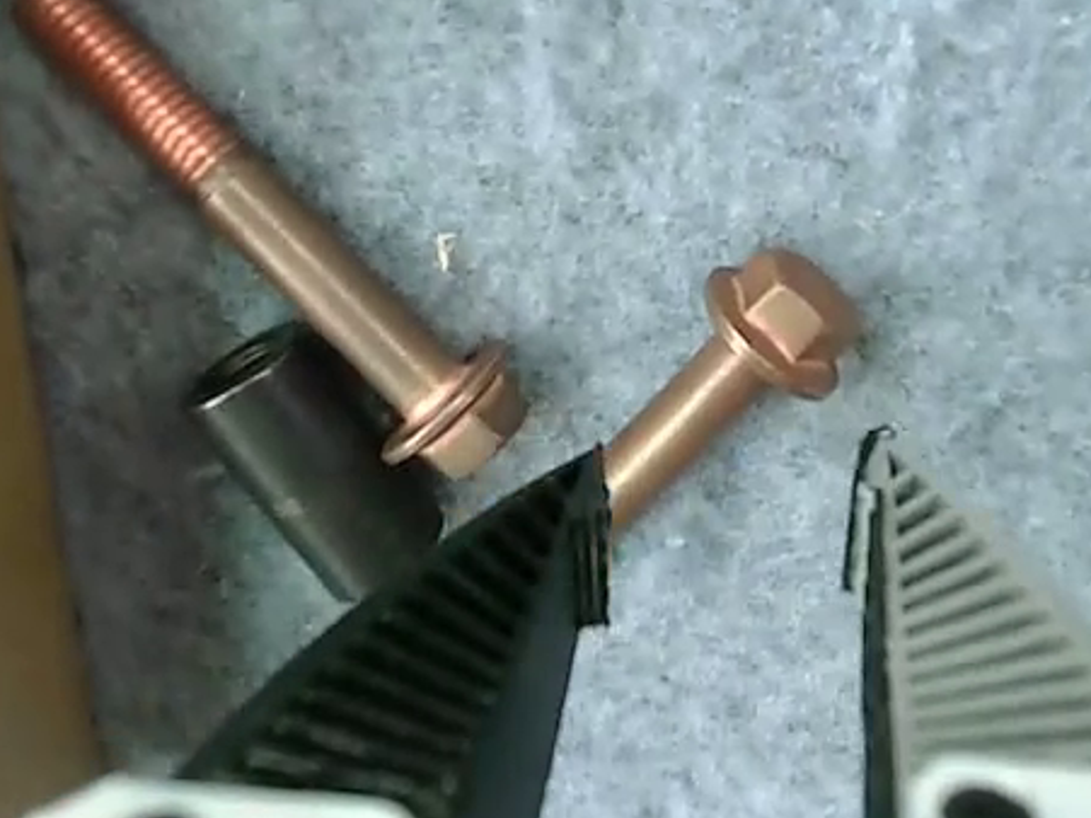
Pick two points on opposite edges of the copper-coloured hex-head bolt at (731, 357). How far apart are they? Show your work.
True size ≈ 3.5 cm
Opposite edges: (622, 429), (839, 288)
Size in the image = √((839 - 622)² + (429 - 288)²) = 259 px
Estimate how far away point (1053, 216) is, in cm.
13.6
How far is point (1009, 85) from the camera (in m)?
0.129
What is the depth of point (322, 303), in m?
0.132
